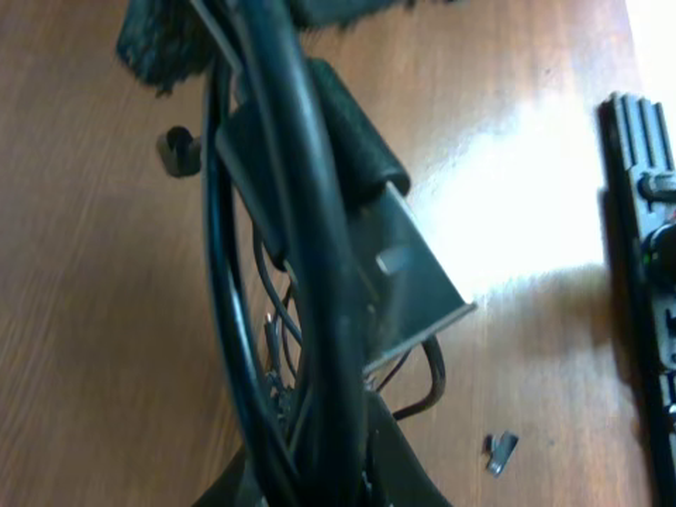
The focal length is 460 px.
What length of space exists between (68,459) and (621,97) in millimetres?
619

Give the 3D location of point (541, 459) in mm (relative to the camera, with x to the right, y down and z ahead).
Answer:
(164, 166, 366)

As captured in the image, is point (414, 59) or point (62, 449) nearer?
point (62, 449)

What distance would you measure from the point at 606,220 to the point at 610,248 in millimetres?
31

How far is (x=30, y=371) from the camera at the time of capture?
33.6 centimetres

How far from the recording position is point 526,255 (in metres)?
0.432

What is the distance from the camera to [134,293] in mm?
368

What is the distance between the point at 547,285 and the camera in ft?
1.389

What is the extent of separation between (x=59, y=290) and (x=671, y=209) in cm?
55.4

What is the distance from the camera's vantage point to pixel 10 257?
365 mm

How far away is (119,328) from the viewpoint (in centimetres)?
35.6

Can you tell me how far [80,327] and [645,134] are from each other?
0.574 metres

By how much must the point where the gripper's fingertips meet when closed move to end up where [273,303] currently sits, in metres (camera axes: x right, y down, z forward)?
(-0.049, 0.005, 0.265)

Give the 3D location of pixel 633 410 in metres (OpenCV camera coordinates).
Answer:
(0.255, 0.136, 0.392)

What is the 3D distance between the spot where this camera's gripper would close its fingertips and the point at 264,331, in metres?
0.273

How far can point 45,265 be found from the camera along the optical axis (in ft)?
1.201

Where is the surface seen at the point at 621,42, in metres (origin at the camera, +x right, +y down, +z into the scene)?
(0.349, -0.259, 0.559)

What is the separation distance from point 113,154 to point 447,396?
0.359m

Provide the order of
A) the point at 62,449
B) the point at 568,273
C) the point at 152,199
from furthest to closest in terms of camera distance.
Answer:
1. the point at 568,273
2. the point at 152,199
3. the point at 62,449

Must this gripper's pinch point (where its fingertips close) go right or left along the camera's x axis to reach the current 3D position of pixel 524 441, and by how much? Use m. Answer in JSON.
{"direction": "right", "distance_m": 0.153}

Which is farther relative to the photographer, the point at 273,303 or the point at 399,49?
the point at 399,49

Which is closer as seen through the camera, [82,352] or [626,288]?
[82,352]

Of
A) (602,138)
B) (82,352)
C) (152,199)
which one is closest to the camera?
(82,352)

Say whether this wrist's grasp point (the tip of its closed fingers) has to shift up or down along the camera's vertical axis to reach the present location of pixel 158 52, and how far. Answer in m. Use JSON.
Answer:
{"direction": "up", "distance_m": 0.096}

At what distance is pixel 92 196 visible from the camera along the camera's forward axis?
39.2 cm

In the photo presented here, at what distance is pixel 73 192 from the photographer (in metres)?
0.392

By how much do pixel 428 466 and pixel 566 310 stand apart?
7.50 inches
